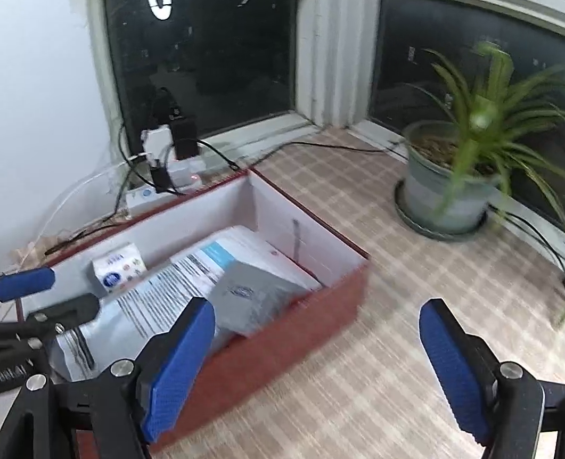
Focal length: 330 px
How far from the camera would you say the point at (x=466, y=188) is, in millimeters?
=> Approx. 347 millimeters.
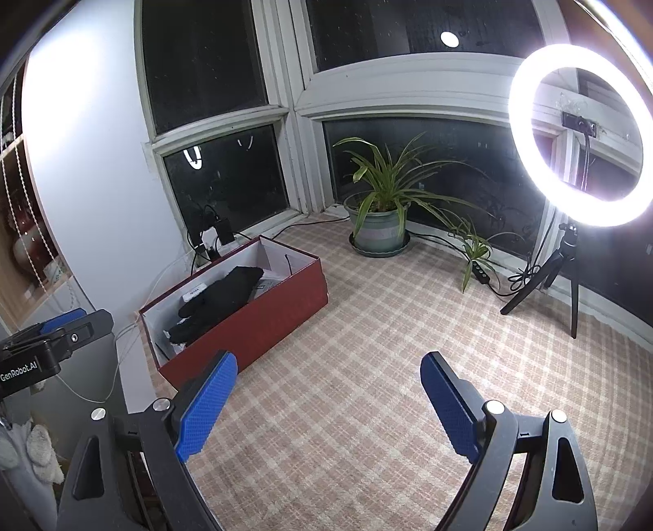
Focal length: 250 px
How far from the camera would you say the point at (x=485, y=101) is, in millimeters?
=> Approx. 294 millimeters.
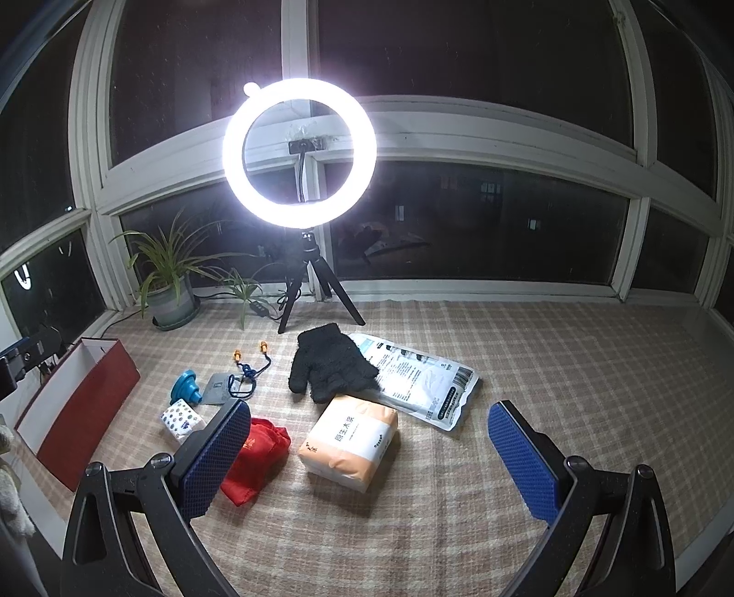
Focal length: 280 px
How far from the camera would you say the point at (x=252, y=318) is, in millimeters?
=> Approx. 615 millimeters.
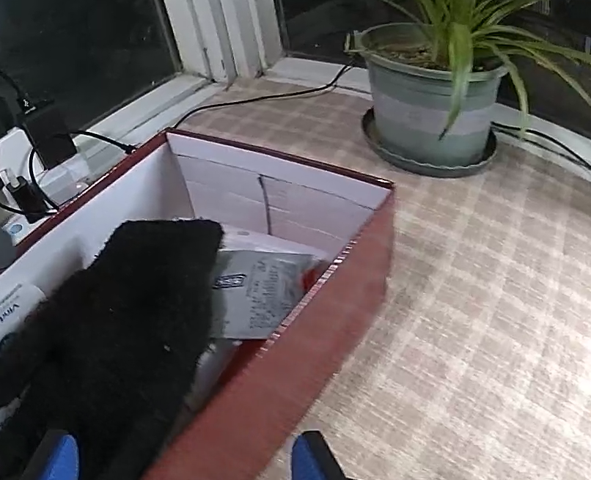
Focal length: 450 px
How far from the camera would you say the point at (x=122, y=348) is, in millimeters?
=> Approx. 201 millimeters.
